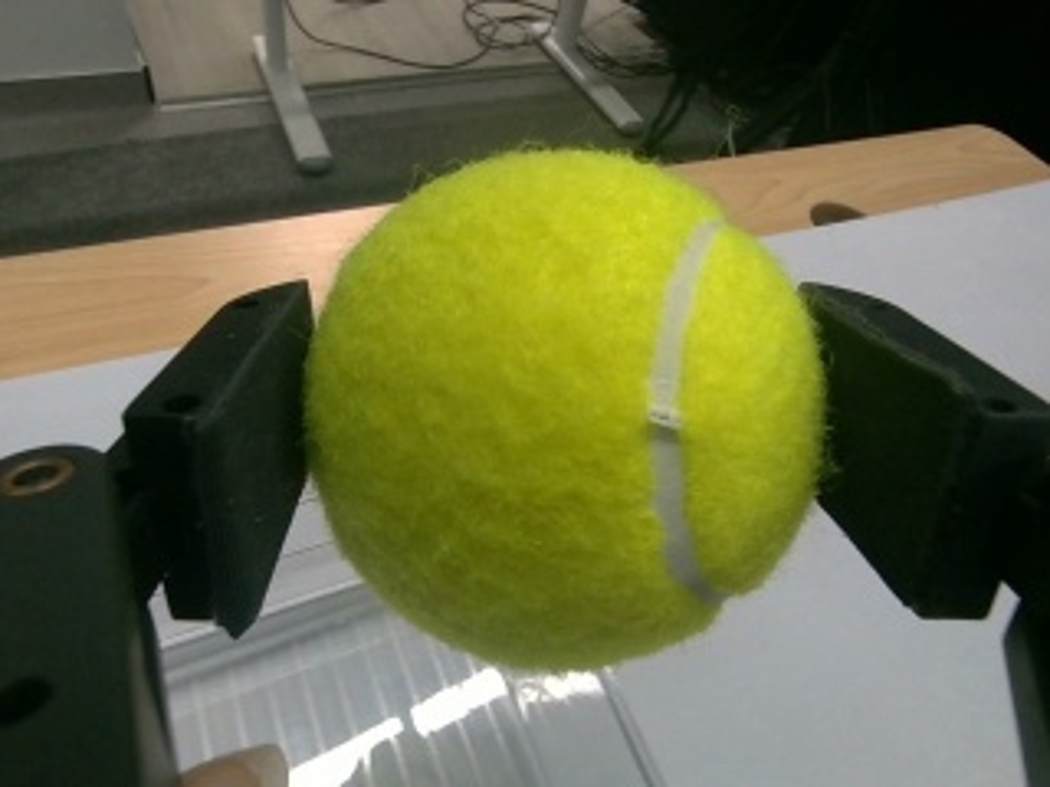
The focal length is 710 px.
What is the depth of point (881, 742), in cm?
23.8
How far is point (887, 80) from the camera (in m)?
1.384
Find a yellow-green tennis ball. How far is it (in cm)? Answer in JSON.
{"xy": [566, 375], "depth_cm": 7.6}
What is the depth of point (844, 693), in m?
0.247
